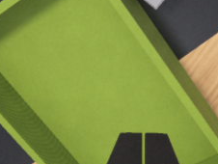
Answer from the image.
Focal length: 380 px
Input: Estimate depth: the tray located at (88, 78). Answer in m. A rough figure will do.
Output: Approximately 0.33 metres
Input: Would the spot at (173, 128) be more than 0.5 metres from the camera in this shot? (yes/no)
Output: No
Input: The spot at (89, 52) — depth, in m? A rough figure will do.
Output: Approximately 0.32 metres
